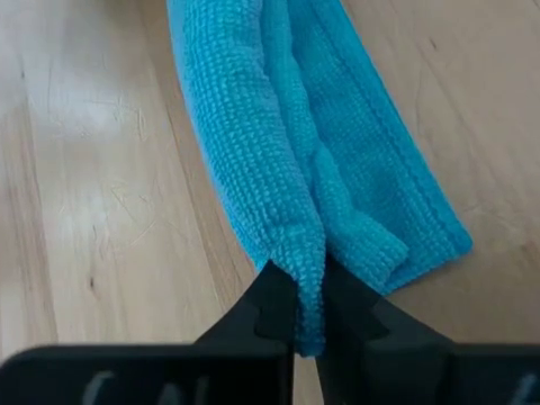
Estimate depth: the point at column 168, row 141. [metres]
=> Approximately 0.146m.
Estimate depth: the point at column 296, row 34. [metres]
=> Approximately 0.127m.
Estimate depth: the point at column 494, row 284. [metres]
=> Approximately 0.094m.
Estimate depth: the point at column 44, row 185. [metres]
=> Approximately 0.181m.
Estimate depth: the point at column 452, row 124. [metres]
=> Approximately 0.104m.
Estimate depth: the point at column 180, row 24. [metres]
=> Approximately 0.118m.
